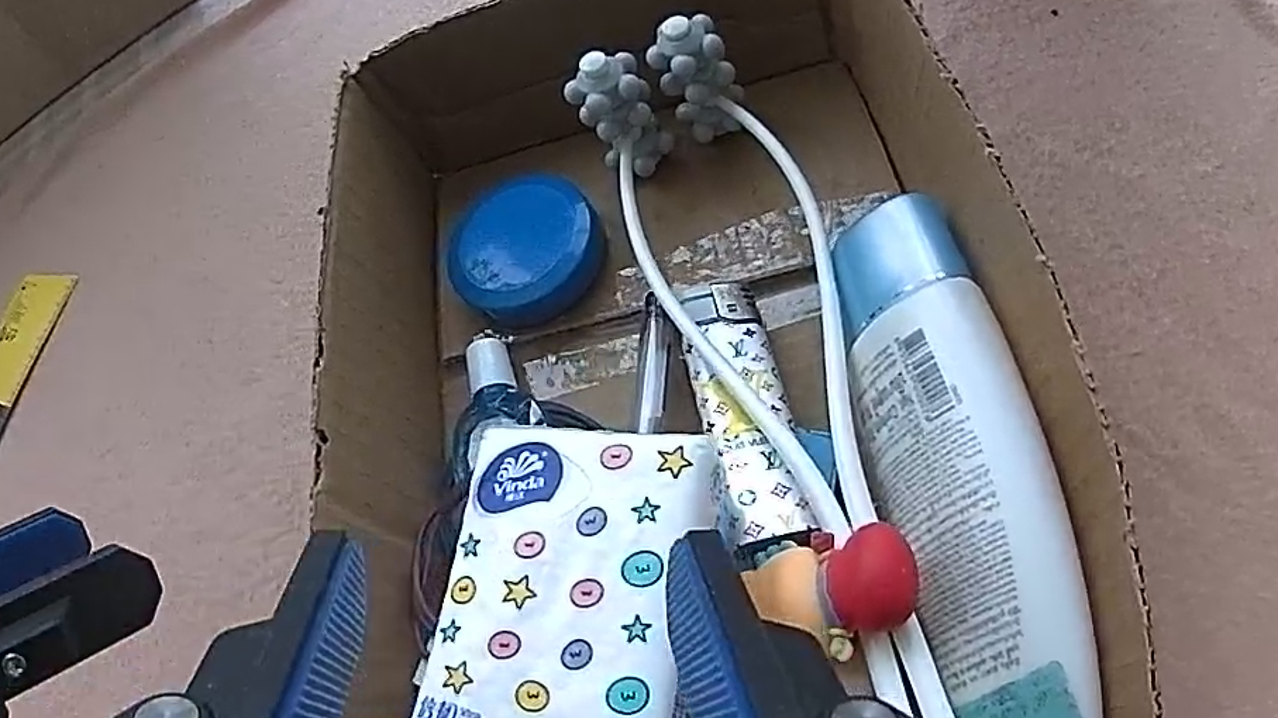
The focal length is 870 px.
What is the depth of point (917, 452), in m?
0.175
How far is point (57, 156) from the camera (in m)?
0.463
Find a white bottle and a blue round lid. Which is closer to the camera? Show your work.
White bottle: pixel (957, 461), depth: about 16.5 cm
Blue round lid: pixel (526, 245), depth: about 26.3 cm
Depths: 16.5 < 26.3
Answer: white bottle
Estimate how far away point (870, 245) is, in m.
0.203
